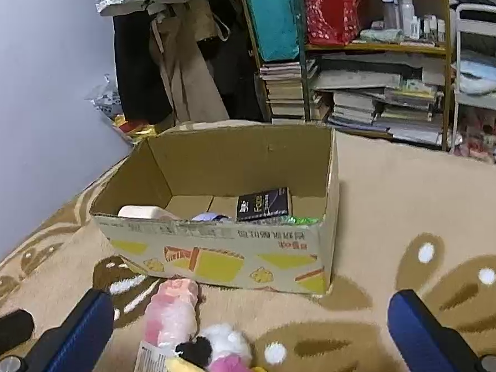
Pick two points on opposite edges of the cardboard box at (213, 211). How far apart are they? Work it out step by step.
Actual size ~ 18.0 cm
Edge pixels: (207, 283), (222, 127)
Apparent size = sqrt((222 - 207)**2 + (283 - 127)**2) = 157 px
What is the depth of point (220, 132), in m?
0.399
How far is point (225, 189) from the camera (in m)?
0.461
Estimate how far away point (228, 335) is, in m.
0.282
